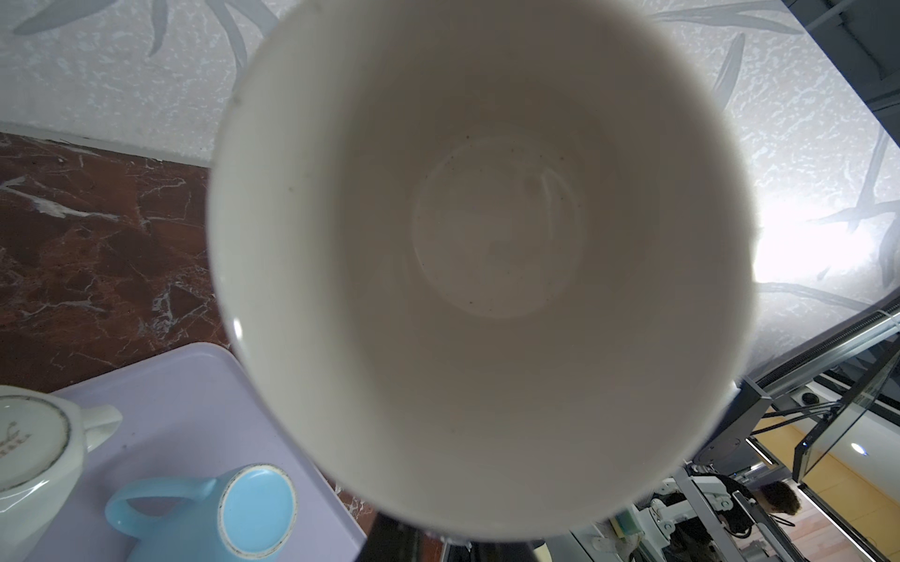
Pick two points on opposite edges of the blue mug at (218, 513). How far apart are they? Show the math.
Actual size ≈ 13.6 cm
Edges: (107, 519), (296, 510)
Size in pixels = √((296 - 107)² + (519 - 510)²) = 189 px
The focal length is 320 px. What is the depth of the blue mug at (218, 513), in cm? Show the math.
Depth = focal length · actual size / size in pixels = 320 · 13.6 / 189 = 23.0 cm
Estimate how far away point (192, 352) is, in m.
0.355
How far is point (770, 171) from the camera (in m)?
0.611
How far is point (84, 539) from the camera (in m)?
0.226
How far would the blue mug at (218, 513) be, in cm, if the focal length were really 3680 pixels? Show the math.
Depth = focal length · actual size / size in pixels = 3680 · 13.6 / 189 = 264.8 cm
